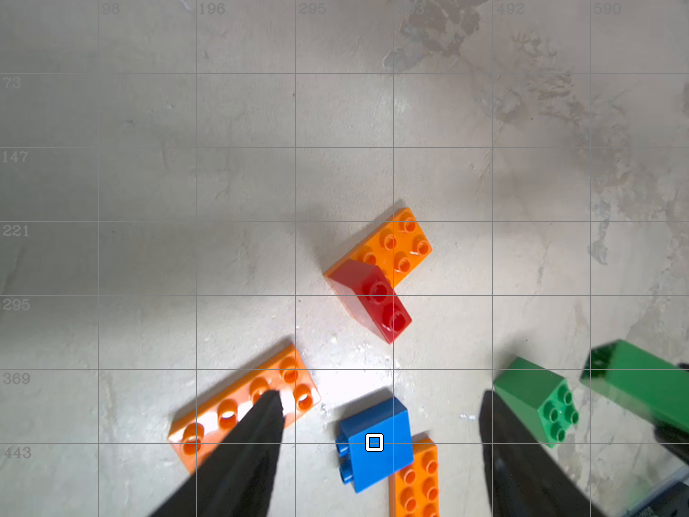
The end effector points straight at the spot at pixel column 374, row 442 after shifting 5 mm to the left and 86 mm down.
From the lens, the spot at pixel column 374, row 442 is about 171 mm away.
